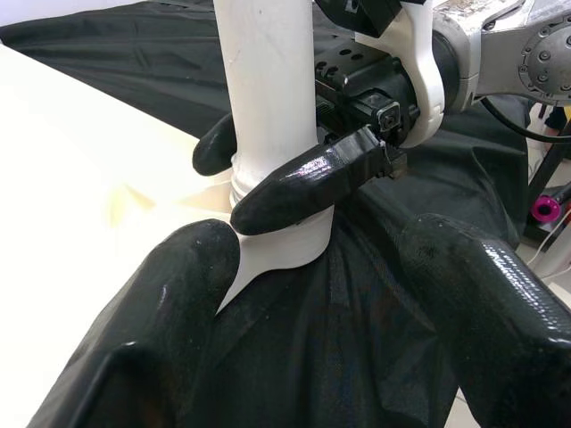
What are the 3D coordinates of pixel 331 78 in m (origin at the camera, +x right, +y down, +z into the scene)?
(0.019, -0.061, 0.160)

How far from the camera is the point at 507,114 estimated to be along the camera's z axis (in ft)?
0.969

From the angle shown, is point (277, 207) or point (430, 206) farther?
point (430, 206)

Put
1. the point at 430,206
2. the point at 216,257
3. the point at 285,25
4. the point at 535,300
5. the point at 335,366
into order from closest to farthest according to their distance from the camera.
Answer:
the point at 535,300 < the point at 216,257 < the point at 285,25 < the point at 335,366 < the point at 430,206

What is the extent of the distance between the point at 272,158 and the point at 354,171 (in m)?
0.034

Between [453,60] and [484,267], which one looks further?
[453,60]

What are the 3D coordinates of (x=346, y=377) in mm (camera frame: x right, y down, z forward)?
(25, 72, 155)

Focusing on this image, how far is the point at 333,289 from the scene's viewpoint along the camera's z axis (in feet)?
0.606

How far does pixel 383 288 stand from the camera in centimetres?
18.6

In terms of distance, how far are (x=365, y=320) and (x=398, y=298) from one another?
23 millimetres

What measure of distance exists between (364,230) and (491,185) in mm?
110

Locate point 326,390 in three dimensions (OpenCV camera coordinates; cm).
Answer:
(1.6, 7.5, 15.1)

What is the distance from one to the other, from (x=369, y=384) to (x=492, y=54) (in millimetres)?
176

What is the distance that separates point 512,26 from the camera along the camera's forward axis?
6.96 inches

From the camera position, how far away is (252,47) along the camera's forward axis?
0.122 m

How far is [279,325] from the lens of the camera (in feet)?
0.560

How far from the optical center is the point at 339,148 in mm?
137

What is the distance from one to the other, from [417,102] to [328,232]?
0.075 metres

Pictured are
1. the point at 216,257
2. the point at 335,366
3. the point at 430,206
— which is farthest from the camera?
the point at 430,206

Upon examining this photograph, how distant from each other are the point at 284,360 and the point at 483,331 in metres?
0.111

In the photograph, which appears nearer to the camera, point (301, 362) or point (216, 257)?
point (216, 257)

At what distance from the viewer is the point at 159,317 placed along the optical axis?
0.192ft

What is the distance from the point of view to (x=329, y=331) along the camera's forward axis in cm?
16.9
